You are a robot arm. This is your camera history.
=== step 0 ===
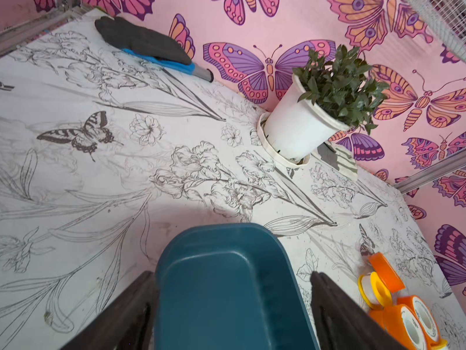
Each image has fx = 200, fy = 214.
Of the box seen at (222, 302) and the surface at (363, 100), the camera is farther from the surface at (363, 100).
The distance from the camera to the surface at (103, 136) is 29 centimetres.
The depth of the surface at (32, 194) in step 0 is 22 centimetres.
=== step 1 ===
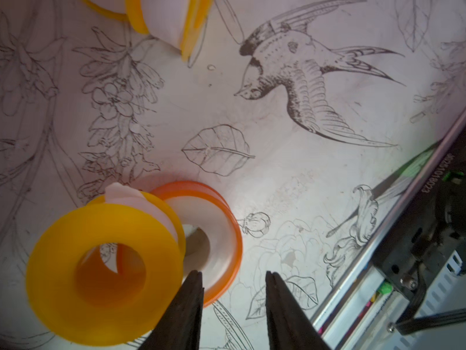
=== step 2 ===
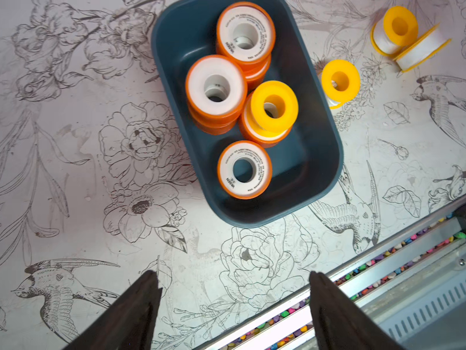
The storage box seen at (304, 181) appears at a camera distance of 27 centimetres.
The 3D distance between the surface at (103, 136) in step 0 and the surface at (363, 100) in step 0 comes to 44 centimetres.
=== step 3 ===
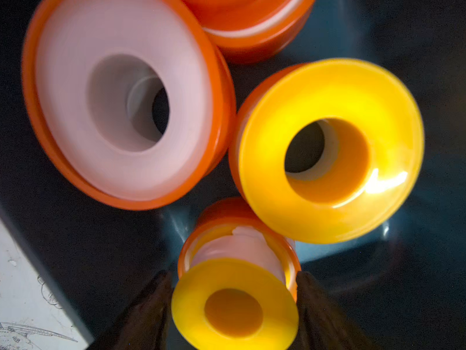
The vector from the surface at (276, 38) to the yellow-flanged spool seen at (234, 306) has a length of 11 centimetres.
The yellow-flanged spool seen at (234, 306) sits 9 centimetres from the camera.
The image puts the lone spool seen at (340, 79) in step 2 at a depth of 28 centimetres.
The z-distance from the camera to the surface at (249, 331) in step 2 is 27 centimetres.
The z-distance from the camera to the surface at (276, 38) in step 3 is 7 centimetres.
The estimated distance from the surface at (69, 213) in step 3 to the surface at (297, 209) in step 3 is 10 centimetres.
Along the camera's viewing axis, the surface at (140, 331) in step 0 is 8 centimetres out.
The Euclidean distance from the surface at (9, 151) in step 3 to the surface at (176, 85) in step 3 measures 7 centimetres.
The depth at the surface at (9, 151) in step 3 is 8 centimetres.
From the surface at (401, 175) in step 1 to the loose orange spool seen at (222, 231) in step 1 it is 17 centimetres.
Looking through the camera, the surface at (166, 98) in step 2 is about 27 centimetres away.
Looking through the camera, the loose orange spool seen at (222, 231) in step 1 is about 12 centimetres away.
